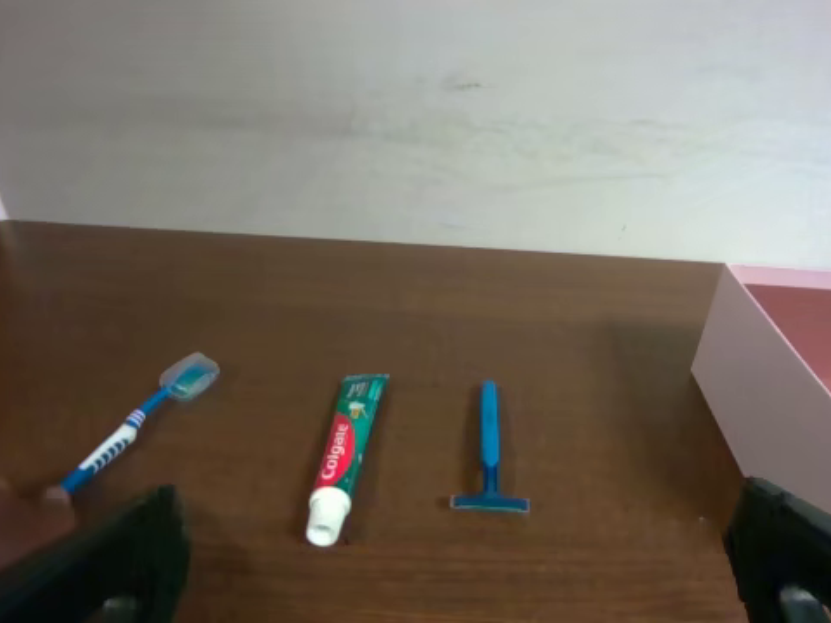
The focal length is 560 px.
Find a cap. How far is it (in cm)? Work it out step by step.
Pixel: (329, 502)
Edge pixels: (325, 546), (332, 486)
Apparent span = √((332 − 325)² + (546 − 486)²) = 60 px
Physical span ≈ 2.9 cm
Distance from the camera = focal length × physical span ÷ apparent span = 560 × 2.9 ÷ 60 = 27.1 cm
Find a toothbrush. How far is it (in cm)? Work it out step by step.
Pixel: (191, 374)
Edge pixels: (81, 462), (210, 360)
Apparent span = √((210 − 81)² + (462 − 360)²) = 164 px
Physical span ≈ 10.4 cm
Distance from the camera = focal length × physical span ÷ apparent span = 560 × 10.4 ÷ 164 = 35.5 cm
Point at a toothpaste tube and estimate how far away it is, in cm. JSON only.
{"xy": [364, 388], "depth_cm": 37.8}
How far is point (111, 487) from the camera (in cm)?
30.9
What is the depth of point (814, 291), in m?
0.395
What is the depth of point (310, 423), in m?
0.365
